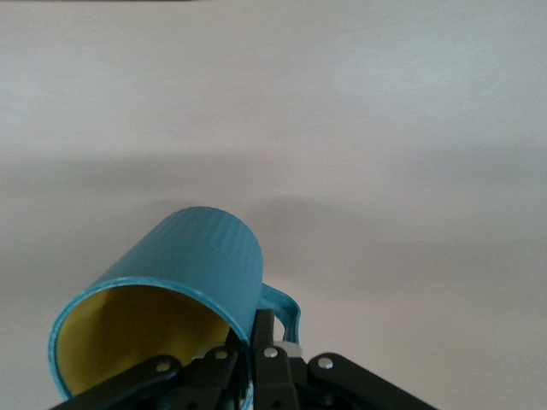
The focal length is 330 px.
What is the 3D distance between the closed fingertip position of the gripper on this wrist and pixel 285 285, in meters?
0.139

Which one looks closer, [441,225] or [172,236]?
[172,236]

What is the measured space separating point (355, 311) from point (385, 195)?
11.2cm

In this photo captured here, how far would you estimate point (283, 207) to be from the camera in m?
0.284

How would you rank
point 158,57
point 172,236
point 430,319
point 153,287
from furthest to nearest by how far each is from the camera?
point 430,319, point 158,57, point 153,287, point 172,236

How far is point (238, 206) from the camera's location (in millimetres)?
285

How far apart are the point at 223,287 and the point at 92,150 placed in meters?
0.209

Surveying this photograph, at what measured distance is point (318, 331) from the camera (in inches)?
12.30

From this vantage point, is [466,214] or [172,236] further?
[466,214]

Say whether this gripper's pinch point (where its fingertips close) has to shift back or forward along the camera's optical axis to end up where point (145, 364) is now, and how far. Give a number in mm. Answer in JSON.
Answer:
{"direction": "back", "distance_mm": 54}

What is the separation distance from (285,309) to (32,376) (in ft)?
0.975

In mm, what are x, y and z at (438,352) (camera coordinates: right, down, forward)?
(156, 141, 315)

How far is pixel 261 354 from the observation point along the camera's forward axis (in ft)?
0.383

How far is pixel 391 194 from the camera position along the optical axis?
28.0 centimetres

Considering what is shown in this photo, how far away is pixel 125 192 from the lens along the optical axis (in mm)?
284

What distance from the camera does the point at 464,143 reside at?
269 millimetres

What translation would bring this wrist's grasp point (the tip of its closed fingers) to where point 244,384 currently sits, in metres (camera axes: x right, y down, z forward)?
(-0.001, 0.011, -0.034)

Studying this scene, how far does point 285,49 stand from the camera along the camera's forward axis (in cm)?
25.5

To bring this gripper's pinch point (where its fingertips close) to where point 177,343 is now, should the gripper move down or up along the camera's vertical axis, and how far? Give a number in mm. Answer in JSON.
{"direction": "down", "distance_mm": 23}

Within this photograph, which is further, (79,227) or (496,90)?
(79,227)

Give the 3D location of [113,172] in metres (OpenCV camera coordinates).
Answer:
(-0.138, -0.029, 0.280)

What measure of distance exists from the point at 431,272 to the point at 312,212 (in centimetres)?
12.2

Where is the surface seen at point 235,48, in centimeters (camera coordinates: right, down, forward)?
(-3.1, -12.3, 25.5)

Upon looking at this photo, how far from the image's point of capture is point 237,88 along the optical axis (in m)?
0.262

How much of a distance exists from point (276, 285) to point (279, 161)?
11.2 cm

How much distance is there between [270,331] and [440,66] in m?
0.239

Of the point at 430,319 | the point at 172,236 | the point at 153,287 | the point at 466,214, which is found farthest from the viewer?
the point at 430,319
